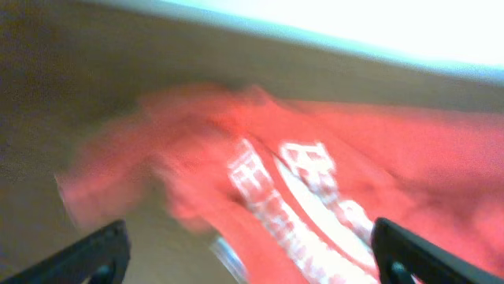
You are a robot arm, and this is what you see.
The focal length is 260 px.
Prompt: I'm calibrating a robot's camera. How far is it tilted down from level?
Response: Approximately 70 degrees.

